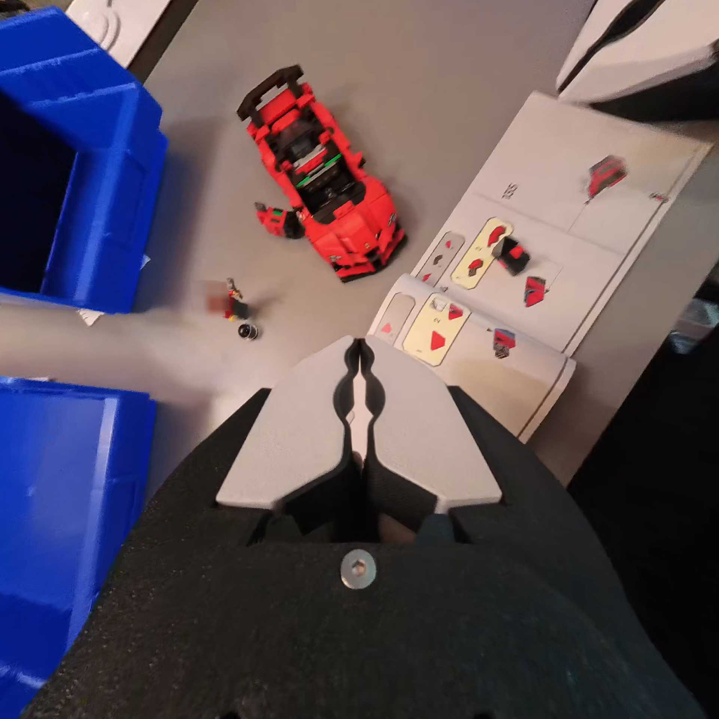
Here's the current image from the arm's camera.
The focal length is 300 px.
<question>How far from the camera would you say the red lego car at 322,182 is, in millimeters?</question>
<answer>about 256 millimeters</answer>
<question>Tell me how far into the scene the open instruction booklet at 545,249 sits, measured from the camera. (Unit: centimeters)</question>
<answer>about 21.9 centimeters</answer>
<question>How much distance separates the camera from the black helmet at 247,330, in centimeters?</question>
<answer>about 25.9 centimeters</answer>
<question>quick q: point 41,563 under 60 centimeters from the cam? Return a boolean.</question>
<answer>true</answer>
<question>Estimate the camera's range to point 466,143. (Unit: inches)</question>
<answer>about 9.7 inches</answer>
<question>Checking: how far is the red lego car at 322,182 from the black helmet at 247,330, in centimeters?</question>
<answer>about 14.1 centimeters</answer>
